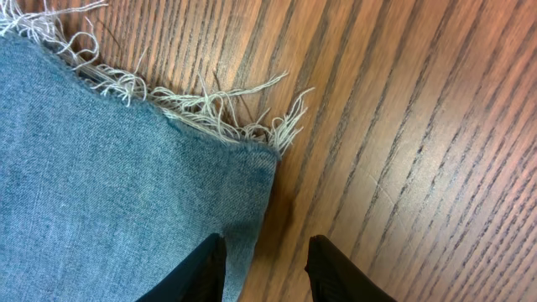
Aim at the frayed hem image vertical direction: up
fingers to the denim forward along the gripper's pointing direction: 0.028 metres
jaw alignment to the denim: left: 0.062 metres and up: 0.008 metres
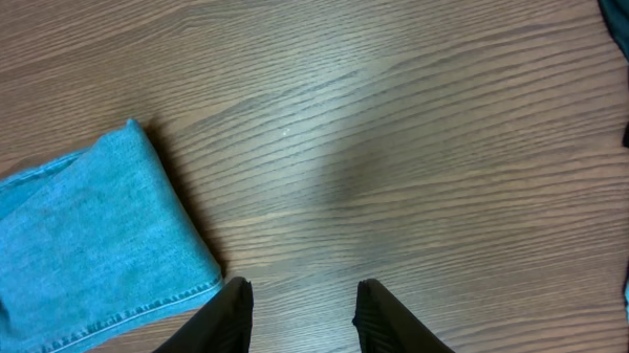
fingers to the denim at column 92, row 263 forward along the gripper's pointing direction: 0.205 metres
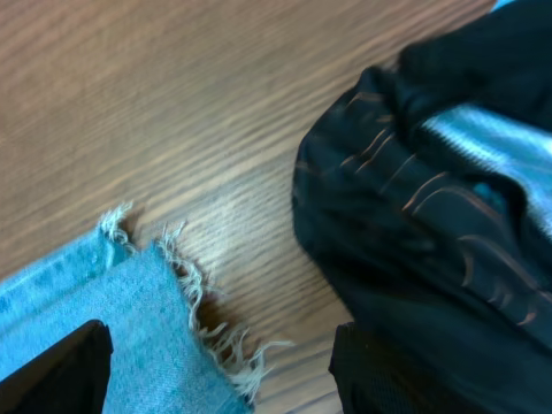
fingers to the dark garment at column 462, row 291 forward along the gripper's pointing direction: 0.058 metres
